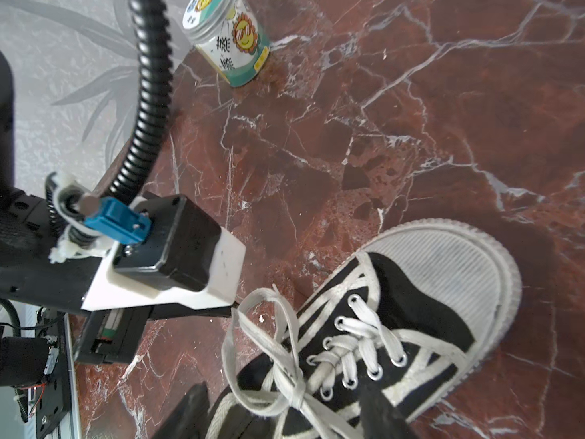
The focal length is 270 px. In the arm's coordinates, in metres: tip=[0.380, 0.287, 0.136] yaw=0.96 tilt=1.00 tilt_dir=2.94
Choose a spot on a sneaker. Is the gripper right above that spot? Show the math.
Sneaker: pixel (411, 312)
Going straight down, the gripper lands at: (346, 385)
Gap right in the picture ≈ 0.039 m
Gap up in the picture ≈ 0.036 m
Picture right, in the arm's axes = (cos(yaw), sin(yaw)) = (cos(0.96), sin(0.96)) = (0.574, 0.819)
Picture up, in the arm's axes = (-sin(yaw), cos(yaw)) = (-0.819, 0.574)
Move = gap right * picture right + gap up * picture up = 0.039 * (0.574, 0.819) + 0.036 * (-0.819, 0.574) = (-0.007, 0.053) m
New position = tip + move = (0.380, 0.287) + (-0.007, 0.053) = (0.373, 0.340) m
Length of the move = sqrt((-0.007)^2 + 0.053^2) = 0.053 m
Lined up (within 0.02 m)? 0.053 >= 0.02, so no
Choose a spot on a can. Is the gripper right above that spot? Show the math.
Can: pixel (222, 27)
Going straight down, the gripper lands at: (346, 385)
Gap right in the picture ≈ -0.103 m
Gap up in the picture ≈ 0.356 m
Picture right, in the arm's axes = (cos(yaw), sin(yaw)) = (cos(0.96), sin(0.96)) = (0.574, 0.819)
Picture up, in the arm's axes = (-sin(yaw), cos(yaw)) = (-0.819, 0.574)
Move = gap right * picture right + gap up * picture up = -0.103 * (0.574, 0.819) + 0.356 * (-0.819, 0.574) = (-0.351, 0.120) m
New position = tip + move = (0.380, 0.287) + (-0.351, 0.120) = (0.029, 0.407) m
Length of the move = sqrt((-0.351)^2 + 0.120^2) = 0.371 m
Lined up (within 0.02 m)? 0.371 >= 0.02, so no
